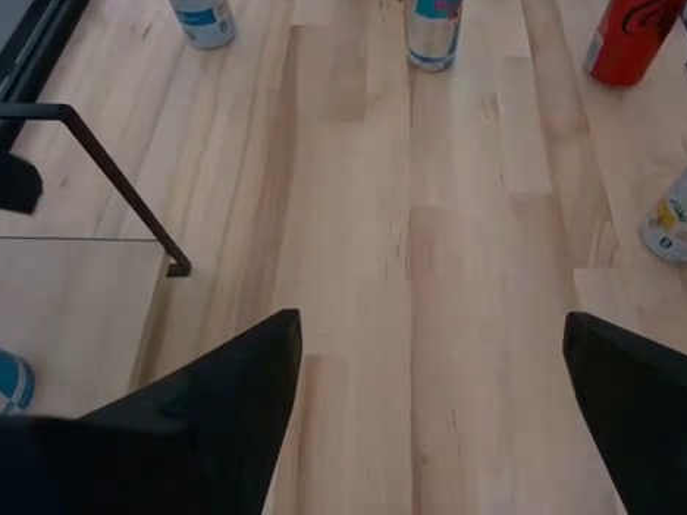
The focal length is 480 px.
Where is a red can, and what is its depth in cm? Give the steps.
Location: (645, 8)
Opposite edges: (605, 14), (661, 42)
Size in the image = √((661 - 605)² + (42 - 14)²) = 63 px
Physical size ≈ 6.3 cm
Depth = focal length · physical size / size in the image = 480 · 6.3 / 63 = 48.0 cm
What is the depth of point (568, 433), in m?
0.345
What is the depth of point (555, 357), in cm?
37.2
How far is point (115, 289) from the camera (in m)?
0.339
